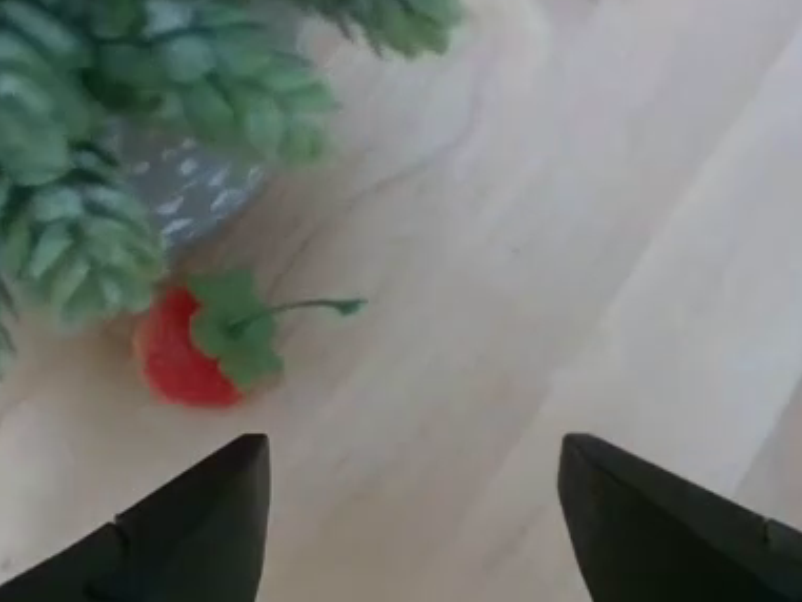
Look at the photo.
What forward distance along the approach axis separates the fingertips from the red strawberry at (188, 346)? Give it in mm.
~39 mm
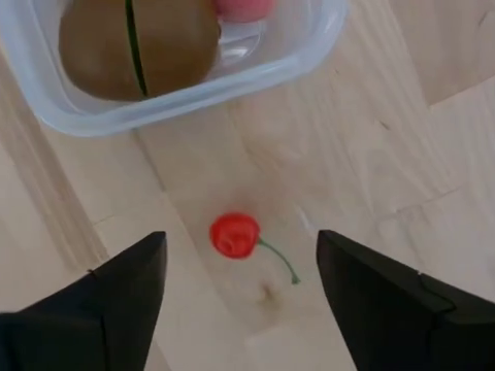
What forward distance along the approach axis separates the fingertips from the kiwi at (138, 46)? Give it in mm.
~45 mm
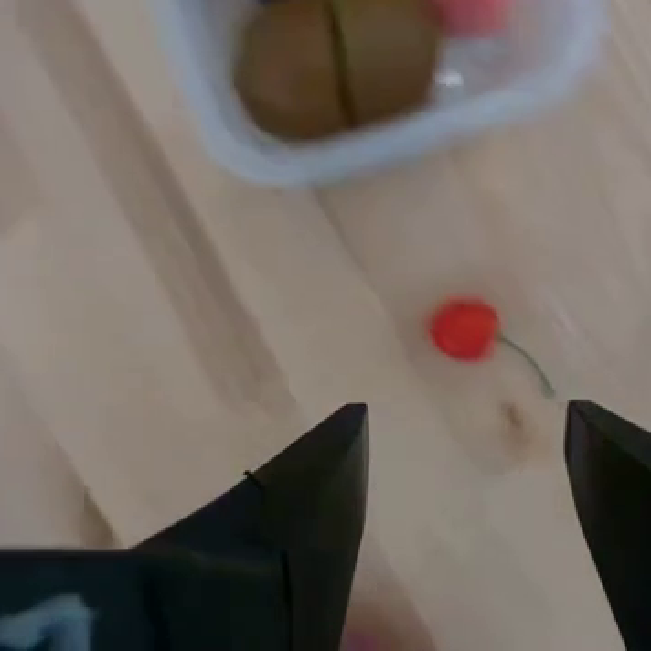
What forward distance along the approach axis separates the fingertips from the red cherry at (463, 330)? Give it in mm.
~110 mm
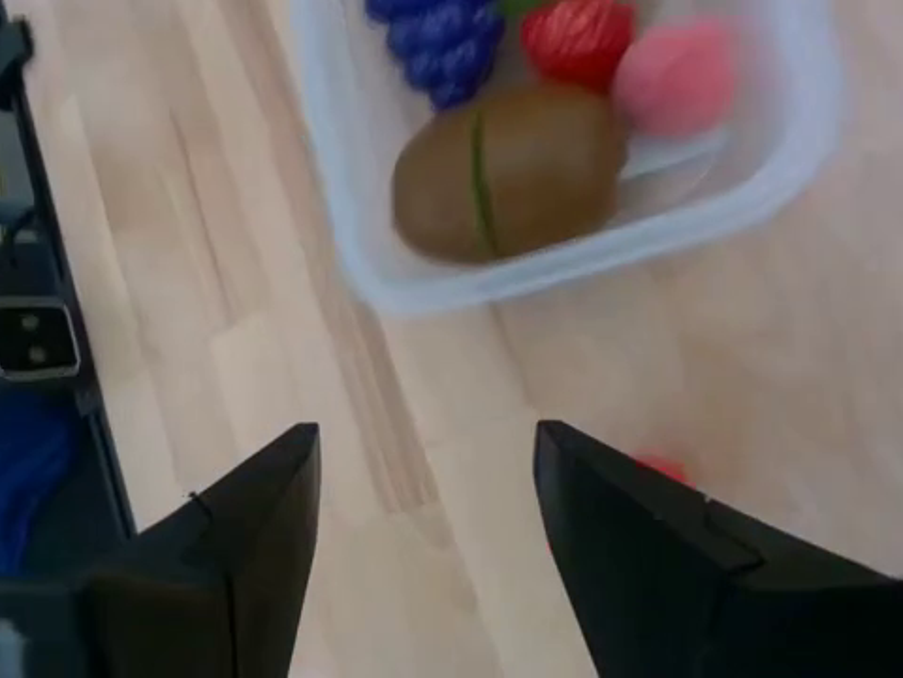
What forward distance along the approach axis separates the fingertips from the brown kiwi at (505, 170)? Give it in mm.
~71 mm
